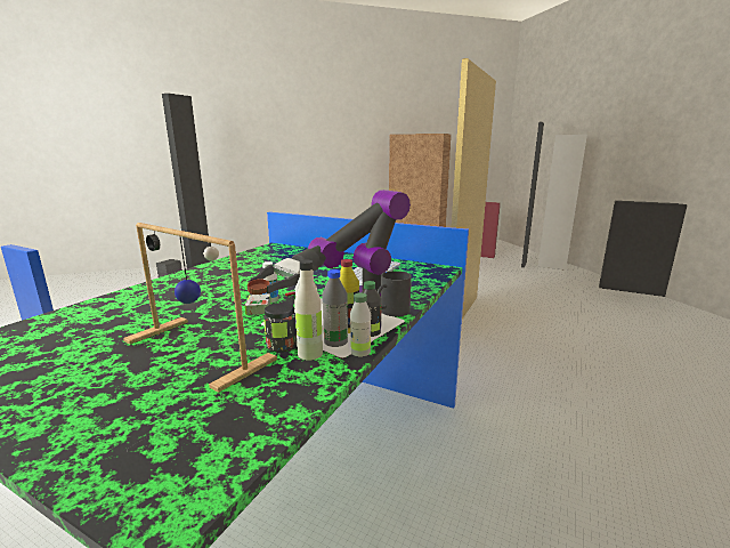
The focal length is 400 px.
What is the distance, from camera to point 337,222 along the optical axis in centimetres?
186.2

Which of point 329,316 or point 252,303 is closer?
point 329,316

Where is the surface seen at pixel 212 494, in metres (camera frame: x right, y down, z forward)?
(-0.218, 0.317, 0.570)

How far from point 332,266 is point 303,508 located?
82.3 centimetres

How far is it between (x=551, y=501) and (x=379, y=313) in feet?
3.157

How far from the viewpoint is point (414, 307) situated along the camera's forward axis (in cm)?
123.3

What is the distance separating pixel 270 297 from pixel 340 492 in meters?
0.738

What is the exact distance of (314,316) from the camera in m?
0.902

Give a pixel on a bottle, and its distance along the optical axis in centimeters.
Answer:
(361,325), 91.9 centimeters

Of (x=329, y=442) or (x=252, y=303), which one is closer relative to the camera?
(x=252, y=303)

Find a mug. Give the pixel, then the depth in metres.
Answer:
(395,293), 1.144 metres

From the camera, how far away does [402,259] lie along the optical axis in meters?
1.758

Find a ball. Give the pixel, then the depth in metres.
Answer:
(187, 291), 0.902 metres

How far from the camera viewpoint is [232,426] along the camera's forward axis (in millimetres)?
710

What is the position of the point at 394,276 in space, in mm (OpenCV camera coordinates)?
(89, 9, 1218)

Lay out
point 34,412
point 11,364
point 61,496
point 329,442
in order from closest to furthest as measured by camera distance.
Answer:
point 61,496 < point 34,412 < point 11,364 < point 329,442

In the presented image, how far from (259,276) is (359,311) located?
0.347 metres

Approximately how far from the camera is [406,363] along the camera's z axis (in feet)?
6.231

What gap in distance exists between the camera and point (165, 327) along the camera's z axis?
3.534 ft

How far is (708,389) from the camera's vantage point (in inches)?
78.06
